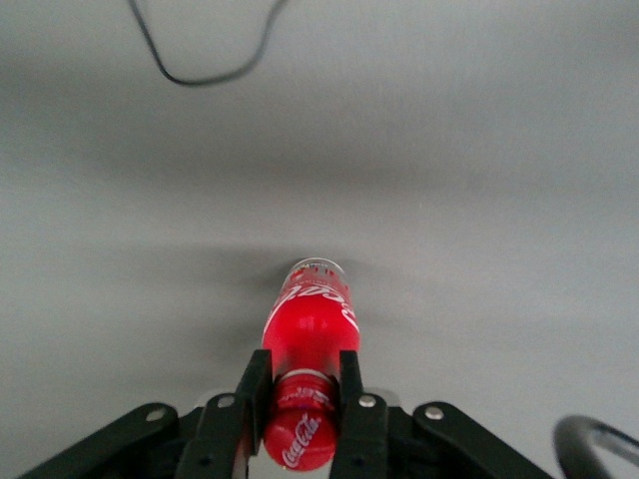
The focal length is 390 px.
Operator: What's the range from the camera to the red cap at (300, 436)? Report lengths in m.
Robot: 0.121
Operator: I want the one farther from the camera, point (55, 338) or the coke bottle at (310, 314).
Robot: point (55, 338)
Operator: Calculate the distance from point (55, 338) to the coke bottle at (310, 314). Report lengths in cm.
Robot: 28.1
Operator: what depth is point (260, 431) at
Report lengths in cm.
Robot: 13.0
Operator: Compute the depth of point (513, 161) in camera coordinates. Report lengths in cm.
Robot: 33.0
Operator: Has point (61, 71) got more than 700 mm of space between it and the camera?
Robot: No.
